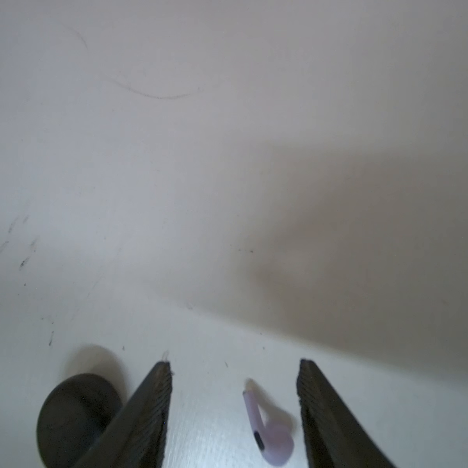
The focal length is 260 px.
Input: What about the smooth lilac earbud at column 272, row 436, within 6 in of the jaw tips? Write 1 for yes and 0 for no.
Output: 1
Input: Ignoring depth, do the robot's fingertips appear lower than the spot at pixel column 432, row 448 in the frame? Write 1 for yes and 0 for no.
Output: 0
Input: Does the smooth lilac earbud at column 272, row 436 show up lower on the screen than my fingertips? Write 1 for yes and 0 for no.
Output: 1
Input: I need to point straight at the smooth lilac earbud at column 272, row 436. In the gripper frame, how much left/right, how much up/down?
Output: right by 0.8 in; down by 2.5 in
